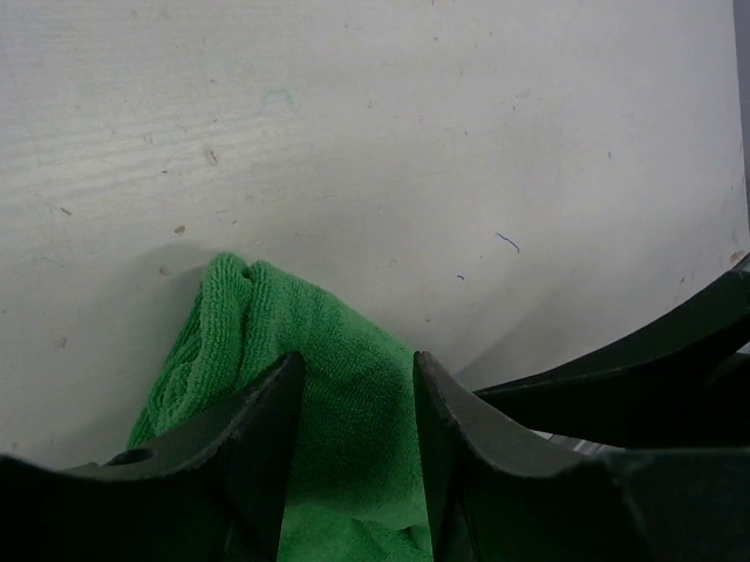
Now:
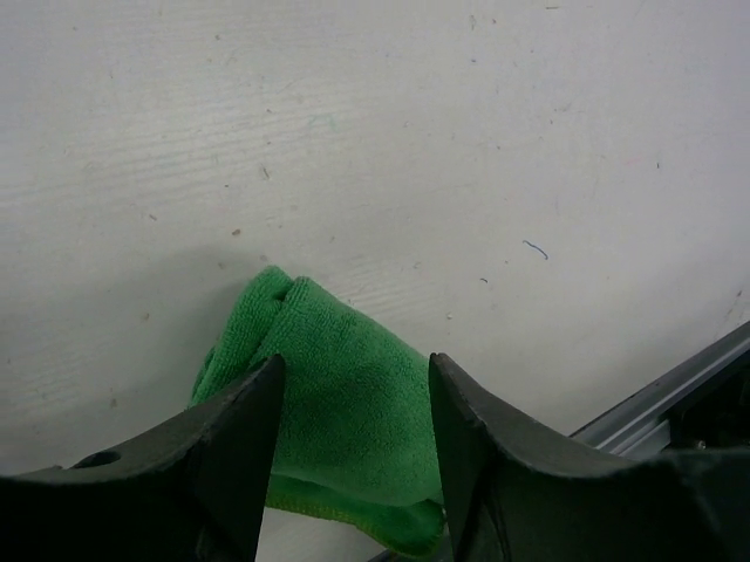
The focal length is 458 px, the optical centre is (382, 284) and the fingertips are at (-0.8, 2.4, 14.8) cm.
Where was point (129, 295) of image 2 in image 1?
[36, 315]
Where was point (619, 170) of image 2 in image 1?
[577, 159]
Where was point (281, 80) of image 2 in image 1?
[227, 46]
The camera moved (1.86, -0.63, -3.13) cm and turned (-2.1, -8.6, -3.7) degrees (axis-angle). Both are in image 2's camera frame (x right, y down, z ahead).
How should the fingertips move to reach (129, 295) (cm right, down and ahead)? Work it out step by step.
Same point in image 1: (36, 315)
Lens distortion: small
With the camera's turn undone = (36, 315) rotated by (2.1, 8.6, 3.7) degrees = (133, 278)
Parallax in y = 278 - 295 = -17 px
Pixels from centre = 278 - 284 = -6 px
Depth = (focal length * move down - pixels from centre * move ahead) / parallax = (458 * (-0.63) - (-6) * (-3.13)) / (-17) = (-288.54 - 18.78) / (-17) = -307.32 / (-17) = 18.1 cm
Right of the camera = (x - centre x) * depth / focal length = (129 - 382) * 18.1 / 458 = -10.0 cm
Down from the camera = (y - centre y) * depth / focal length = (295 - 284) * 18.1 / 458 = 0.4 cm
Offset = (right, down, depth) - fingertips = (-10.0, 0.4, 18.1) - (-0.8, 2.4, 14.8) = (-9.2, -2.0, 3.3) cm
If I closed now, would that point be between the fingertips? no
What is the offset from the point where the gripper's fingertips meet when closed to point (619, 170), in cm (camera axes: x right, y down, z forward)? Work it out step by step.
Same point in image 1: (577, 159)
Lens distortion: small
With the camera's turn undone = (577, 159) rotated by (2.1, 8.6, 3.7) degrees = (676, 146)
Parallax in x = 676 - 619 = 57 px
Pixels from centre = 676 - 382 = 294 px
Depth = (focal length * move right - pixels from centre * move ahead) / parallax = (458 * 1.86 - 294 * (-3.13)) / 57 = (851.88 - (-920.22)) / 57 = 1772.1 / 57 = 31.1 cm
Right of the camera: about 16.2 cm
Down from the camera: about -7.9 cm
Offset = (right, down, depth) - fingertips = (16.2, -7.9, 31.1) - (-0.8, 2.4, 14.8) = (17.0, -10.3, 16.3) cm
If I closed now, would that point be between the fingertips? no
